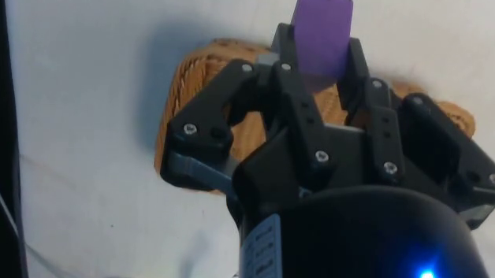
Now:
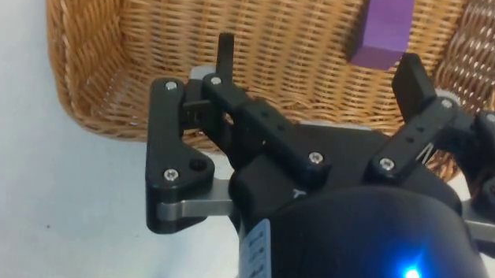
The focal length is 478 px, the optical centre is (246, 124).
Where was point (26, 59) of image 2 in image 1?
[122, 128]
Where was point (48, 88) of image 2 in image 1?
[133, 145]
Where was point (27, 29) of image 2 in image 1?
[127, 112]
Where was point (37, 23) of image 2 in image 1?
[135, 109]
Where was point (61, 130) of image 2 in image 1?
[136, 169]
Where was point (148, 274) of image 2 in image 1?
[179, 259]
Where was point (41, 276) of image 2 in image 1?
[100, 257]
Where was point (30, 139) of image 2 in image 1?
[113, 173]
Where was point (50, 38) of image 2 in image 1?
[159, 138]
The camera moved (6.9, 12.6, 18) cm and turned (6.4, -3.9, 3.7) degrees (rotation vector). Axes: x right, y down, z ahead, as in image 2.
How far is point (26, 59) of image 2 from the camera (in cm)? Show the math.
Match in image 1: (122, 128)
Lens distortion: small
With the camera's turn undone = (122, 128) rotated by (-6.4, 3.9, -3.7) degrees = (158, 188)
Parallax in x = 158 - 26 = 132 px
Pixels from centre = 158 - 246 = -88 px
Depth = (focal length × move right - pixels from centre × move ahead) / parallax = (478 × 6.9 - (-88) × 18) / 132 = (3298.2 - (-1584)) / 132 = 4882.2 / 132 = 37.0 cm
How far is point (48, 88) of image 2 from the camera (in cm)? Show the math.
Match in image 1: (133, 145)
Lens distortion: small
With the camera's turn undone = (133, 145) rotated by (-6.4, 3.9, -3.7) degrees = (169, 205)
Parallax in x = 169 - 48 = 121 px
Pixels from centre = 169 - 246 = -77 px
Depth = (focal length × move right - pixels from centre × move ahead) / parallax = (478 × 6.9 - (-77) × 18) / 121 = (3298.2 - (-1386)) / 121 = 4684.2 / 121 = 38.7 cm
